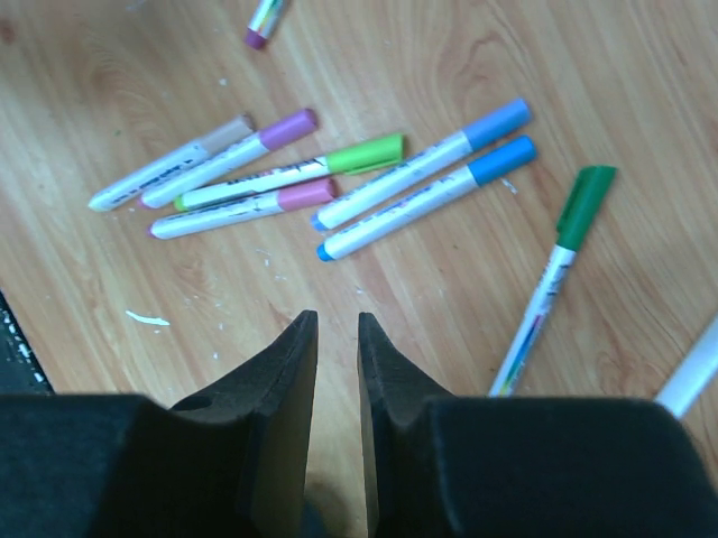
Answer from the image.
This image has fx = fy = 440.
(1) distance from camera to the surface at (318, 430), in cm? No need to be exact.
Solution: 27 cm
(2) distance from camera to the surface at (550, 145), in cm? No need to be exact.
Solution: 21 cm
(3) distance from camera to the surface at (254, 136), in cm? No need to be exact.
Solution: 24 cm
